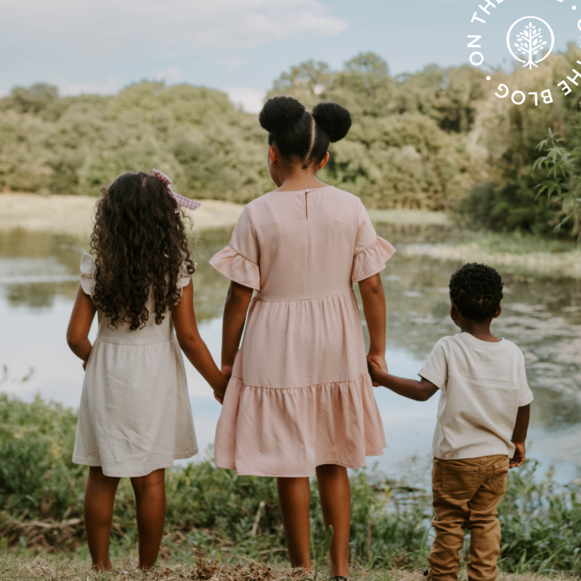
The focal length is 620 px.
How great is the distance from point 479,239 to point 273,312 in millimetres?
13897

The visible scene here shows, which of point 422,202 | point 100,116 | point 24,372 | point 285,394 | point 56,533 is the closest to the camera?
point 285,394

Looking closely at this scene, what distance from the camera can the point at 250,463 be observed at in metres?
1.77

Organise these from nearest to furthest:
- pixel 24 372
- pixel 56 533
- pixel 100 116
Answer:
pixel 56 533
pixel 24 372
pixel 100 116

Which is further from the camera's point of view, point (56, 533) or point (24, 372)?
point (24, 372)

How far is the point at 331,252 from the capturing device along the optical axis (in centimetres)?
179

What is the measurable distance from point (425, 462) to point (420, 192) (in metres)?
20.6

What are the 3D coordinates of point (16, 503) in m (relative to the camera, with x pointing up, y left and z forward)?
(-0.97, 1.26, 2.88)

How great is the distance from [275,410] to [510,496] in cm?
151

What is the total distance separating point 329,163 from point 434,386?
65.5ft

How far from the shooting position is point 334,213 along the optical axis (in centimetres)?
178

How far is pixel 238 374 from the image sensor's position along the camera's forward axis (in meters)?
1.84

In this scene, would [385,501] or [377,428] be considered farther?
[385,501]

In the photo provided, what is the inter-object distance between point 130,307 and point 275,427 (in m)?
0.54

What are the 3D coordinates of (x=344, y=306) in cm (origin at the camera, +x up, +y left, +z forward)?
(-5, -16, 181)

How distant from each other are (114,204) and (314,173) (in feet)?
1.97

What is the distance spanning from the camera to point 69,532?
277 cm

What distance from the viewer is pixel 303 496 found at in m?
1.80

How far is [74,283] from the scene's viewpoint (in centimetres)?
1021

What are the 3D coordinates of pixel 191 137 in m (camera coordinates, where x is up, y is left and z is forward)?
(6.71, 4.32, 27.17)

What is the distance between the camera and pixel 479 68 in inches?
1012

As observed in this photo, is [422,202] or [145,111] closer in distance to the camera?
[422,202]

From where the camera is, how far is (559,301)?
819 cm
